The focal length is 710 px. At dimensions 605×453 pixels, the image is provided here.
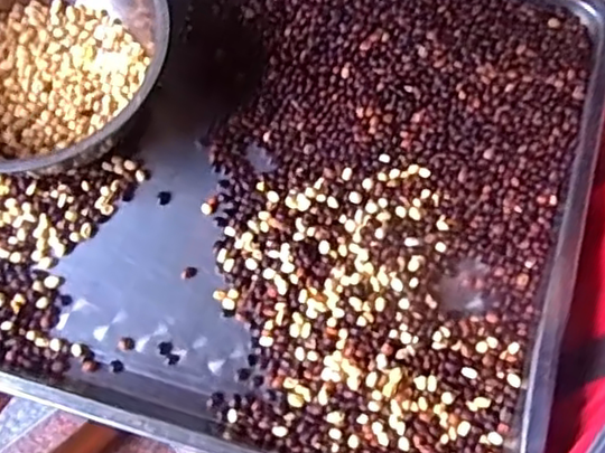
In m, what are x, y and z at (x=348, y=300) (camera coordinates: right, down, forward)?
(0.030, 0.048, 0.459)

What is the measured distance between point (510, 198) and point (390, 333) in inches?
5.12

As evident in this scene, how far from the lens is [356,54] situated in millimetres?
527

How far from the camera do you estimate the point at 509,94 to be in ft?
1.664

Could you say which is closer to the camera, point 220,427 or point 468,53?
point 220,427

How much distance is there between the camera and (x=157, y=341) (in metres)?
0.465

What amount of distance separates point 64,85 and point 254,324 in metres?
0.219

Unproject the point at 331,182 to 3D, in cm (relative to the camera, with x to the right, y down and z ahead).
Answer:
(2.0, -3.0, 49.7)

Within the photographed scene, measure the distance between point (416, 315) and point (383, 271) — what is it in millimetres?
36

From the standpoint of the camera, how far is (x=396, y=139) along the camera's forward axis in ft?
1.681

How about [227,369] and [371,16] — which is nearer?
[227,369]

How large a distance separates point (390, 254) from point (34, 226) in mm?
244

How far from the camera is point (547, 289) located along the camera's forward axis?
1.551ft

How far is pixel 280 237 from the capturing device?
0.477 m

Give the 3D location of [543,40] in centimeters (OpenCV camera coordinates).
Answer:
(17.5, -13.5, 52.5)

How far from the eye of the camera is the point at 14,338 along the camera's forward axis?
0.456 metres

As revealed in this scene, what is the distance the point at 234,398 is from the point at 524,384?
186 mm

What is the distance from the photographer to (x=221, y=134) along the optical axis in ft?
1.690

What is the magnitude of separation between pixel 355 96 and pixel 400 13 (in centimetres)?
7.2

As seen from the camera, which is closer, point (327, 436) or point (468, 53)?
point (327, 436)

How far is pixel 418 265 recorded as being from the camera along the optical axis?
1.562 feet
